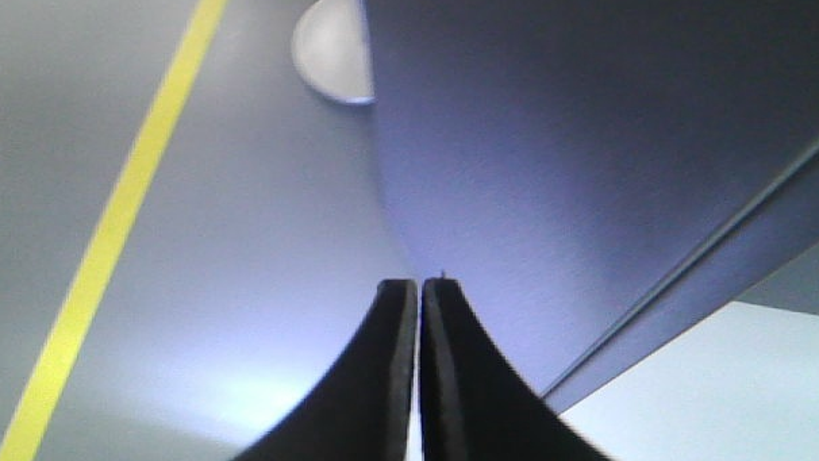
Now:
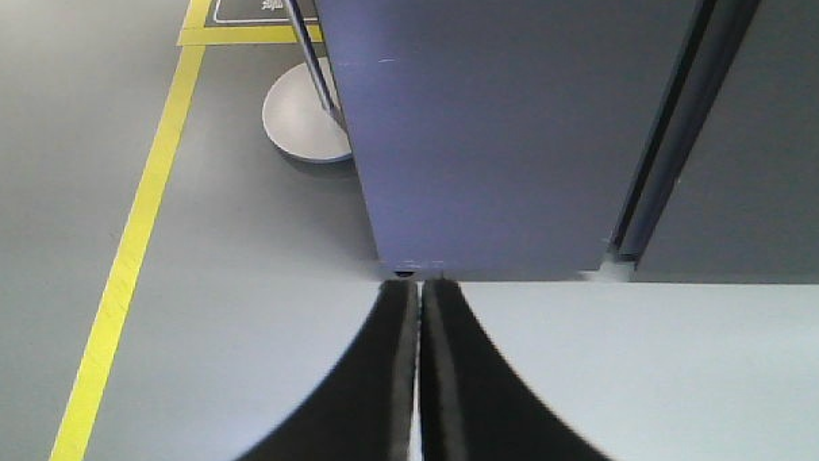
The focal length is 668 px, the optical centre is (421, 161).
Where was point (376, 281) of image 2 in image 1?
[389, 241]
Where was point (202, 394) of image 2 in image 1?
[195, 326]
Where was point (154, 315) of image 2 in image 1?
[157, 236]
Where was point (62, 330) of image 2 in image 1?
[63, 235]
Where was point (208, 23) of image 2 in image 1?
out of view
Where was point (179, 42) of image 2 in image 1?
out of view
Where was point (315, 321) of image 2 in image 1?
[320, 272]
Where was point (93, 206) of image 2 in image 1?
[108, 108]
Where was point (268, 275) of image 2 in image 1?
[278, 214]
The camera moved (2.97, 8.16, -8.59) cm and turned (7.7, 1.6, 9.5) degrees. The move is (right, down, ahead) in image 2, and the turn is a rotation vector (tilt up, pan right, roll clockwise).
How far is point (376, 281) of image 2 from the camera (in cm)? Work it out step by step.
Match in image 1: (389, 241)
Lens distortion: small
Without the rotation = (389, 241) rotated by (-7.7, -1.6, -9.5) degrees = (391, 340)
Disparity in y = 340 - 281 = 59 px
Pixels from centre = 340 - 161 = 179 px
Depth = (focal length * move down - pixels from centre * move ahead) / disparity = (668 * 8.16 - 179 * (-8.59)) / 59 = (5450.88 - (-1537.61)) / 59 = 6988.49 / 59 = 118.4 cm
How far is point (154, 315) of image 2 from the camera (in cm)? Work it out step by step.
Match in image 1: (157, 236)
Lens distortion: small
Without the rotation = (157, 236) rotated by (-7.7, -1.6, -9.5) degrees = (151, 376)
Disparity in y = 376 - 315 = 61 px
Pixels from centre = 376 - 161 = 215 px
Depth = (focal length * move down - pixels from centre * move ahead) / disparity = (668 * 8.16 - 215 * (-8.59)) / 61 = (5450.88 - (-1846.85)) / 61 = 7297.73 / 61 = 119.6 cm
